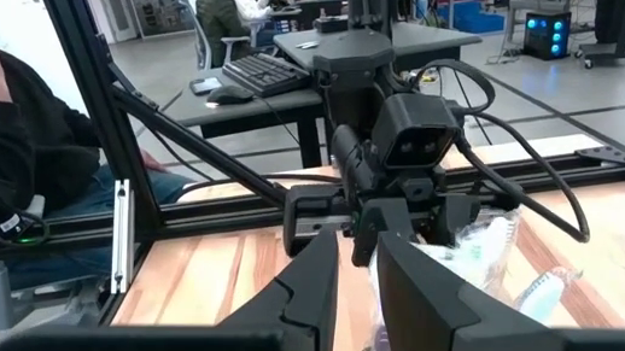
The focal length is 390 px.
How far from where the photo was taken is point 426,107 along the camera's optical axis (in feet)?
0.875

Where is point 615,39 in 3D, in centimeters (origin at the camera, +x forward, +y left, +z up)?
(378.3, -299.6, 134.6)

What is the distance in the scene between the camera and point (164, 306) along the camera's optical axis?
1.535ft

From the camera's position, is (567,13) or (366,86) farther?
(567,13)

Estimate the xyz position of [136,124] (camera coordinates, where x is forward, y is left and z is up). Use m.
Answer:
(0.524, 0.234, 0.067)

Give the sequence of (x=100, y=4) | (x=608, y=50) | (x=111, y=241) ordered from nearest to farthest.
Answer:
(x=111, y=241) < (x=608, y=50) < (x=100, y=4)

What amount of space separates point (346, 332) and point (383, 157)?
213 millimetres

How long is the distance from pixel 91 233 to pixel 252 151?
2506 millimetres

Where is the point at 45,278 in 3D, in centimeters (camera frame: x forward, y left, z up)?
(60.7, 41.4, -15.9)

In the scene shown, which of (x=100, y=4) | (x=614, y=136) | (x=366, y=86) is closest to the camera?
(x=366, y=86)

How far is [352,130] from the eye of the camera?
336 mm

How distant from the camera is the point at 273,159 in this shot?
114.15 inches

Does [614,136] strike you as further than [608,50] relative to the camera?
No

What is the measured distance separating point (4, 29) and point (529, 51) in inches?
204.58

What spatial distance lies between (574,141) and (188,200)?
68.8 cm

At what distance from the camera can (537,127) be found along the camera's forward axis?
111.09 inches

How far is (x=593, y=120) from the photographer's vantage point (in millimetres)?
2836

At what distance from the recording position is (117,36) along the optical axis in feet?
16.003

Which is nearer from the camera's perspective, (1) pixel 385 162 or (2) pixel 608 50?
(1) pixel 385 162

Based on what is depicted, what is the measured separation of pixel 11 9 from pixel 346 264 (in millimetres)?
3992

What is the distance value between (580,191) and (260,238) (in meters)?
0.480

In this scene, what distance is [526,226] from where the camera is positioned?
0.514 meters

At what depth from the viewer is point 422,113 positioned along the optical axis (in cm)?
26.3
